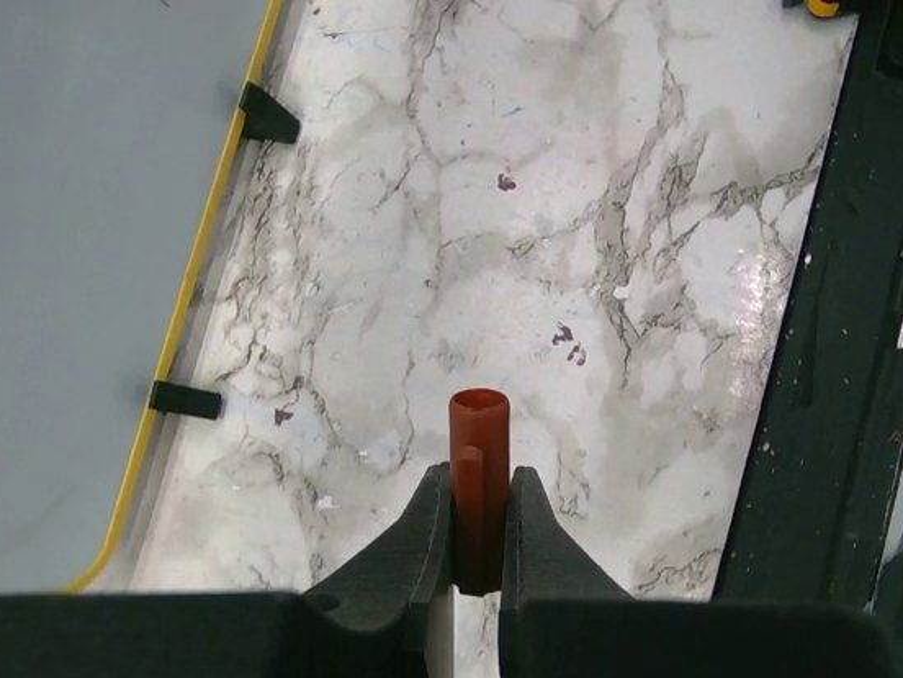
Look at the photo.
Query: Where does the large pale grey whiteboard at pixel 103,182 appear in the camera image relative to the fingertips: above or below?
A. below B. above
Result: B
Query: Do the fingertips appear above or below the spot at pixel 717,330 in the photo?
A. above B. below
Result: B
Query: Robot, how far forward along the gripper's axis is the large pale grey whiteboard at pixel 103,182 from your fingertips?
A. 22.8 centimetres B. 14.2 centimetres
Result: B
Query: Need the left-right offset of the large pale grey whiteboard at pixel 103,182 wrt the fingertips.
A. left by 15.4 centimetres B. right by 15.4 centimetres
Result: A
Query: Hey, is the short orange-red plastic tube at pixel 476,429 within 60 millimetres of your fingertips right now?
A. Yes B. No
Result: A
